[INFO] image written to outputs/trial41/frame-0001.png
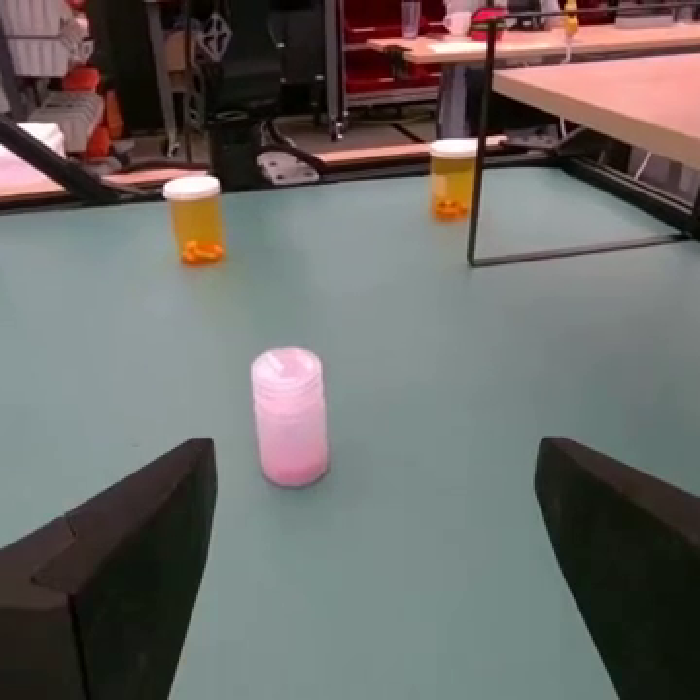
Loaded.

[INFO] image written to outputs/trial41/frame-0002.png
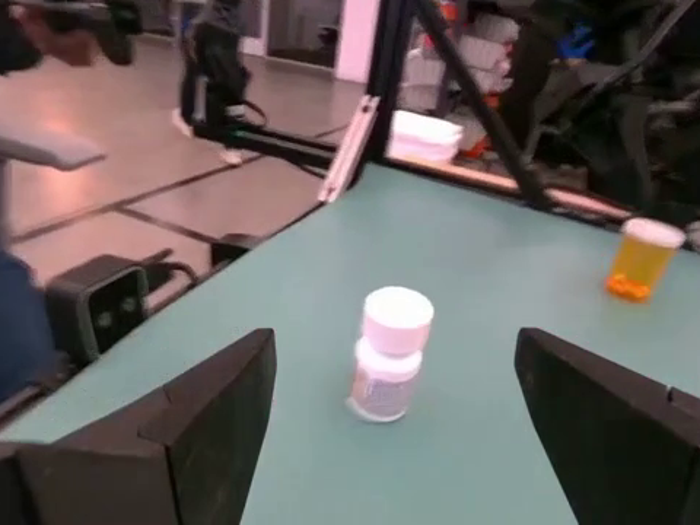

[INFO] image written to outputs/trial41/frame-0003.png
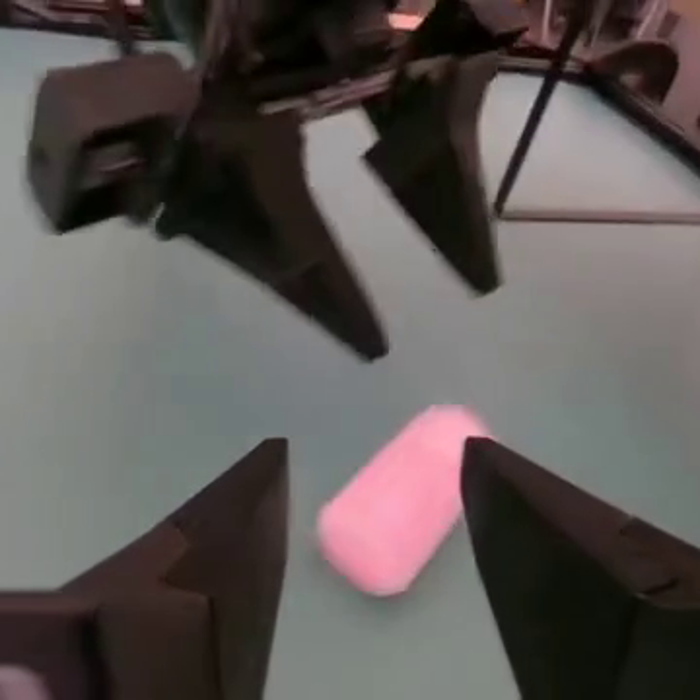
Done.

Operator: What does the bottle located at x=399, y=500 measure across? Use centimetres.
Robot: 3.2
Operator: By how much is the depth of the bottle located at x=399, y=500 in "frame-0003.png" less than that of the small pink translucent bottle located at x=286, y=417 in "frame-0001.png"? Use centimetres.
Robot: 9.5
